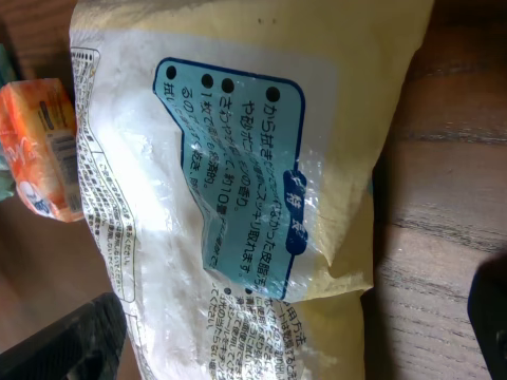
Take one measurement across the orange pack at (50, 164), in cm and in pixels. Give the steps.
Actual size: about 7.3 cm
Edges: (20, 81), (70, 220)
Size in the image = sqrt((70 - 20)^2 + (220 - 81)^2) = 148 px
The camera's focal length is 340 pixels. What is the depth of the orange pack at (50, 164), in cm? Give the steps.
Distance from the camera = focal length * actual size / size in the image = 340 * 7.3 / 148 = 16.8 cm
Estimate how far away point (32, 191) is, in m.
0.184
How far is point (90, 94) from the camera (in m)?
0.090
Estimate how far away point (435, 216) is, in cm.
9.5
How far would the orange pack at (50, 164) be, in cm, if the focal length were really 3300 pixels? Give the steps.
Distance from the camera = focal length * actual size / size in the image = 3300 * 7.3 / 148 = 162.8 cm
